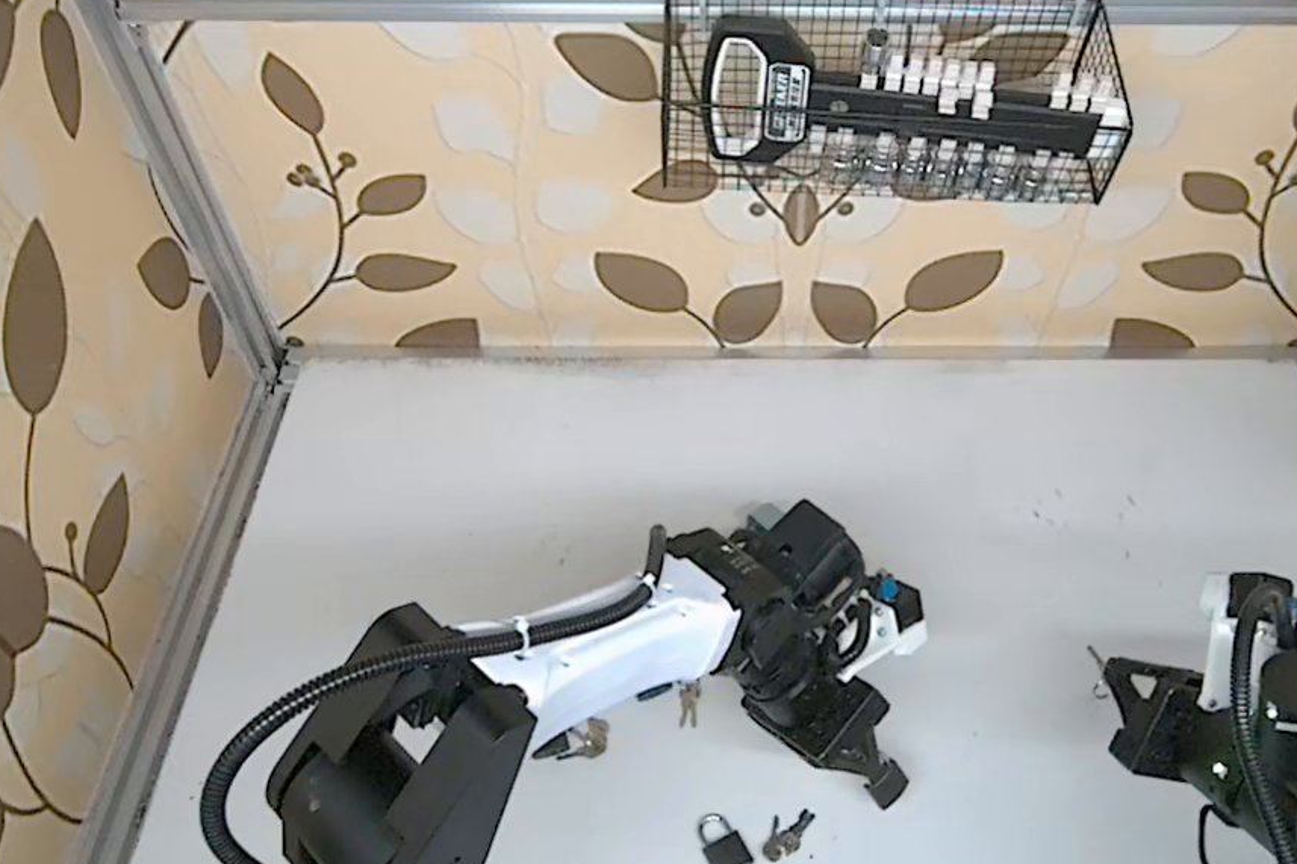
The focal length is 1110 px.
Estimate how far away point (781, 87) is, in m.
0.852
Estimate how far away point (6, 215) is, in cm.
84.9
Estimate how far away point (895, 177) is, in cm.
90.5
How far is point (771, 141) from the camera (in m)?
0.897
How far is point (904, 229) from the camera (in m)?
1.140
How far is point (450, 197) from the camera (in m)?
1.112
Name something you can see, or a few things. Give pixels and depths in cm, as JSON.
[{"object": "black socket tool set", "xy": [763, 91], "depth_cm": 85.8}]
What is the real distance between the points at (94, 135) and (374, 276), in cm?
30.6
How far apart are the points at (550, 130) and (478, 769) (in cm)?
73.0
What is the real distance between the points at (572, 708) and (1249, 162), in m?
0.885
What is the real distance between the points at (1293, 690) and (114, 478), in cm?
95.2
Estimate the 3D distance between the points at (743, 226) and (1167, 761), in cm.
66.4
